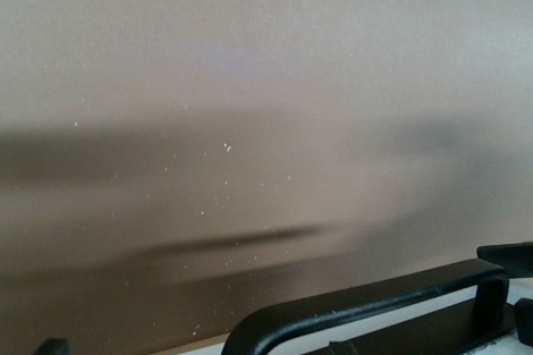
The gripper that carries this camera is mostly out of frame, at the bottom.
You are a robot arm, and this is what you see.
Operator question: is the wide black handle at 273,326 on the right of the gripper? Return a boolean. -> True
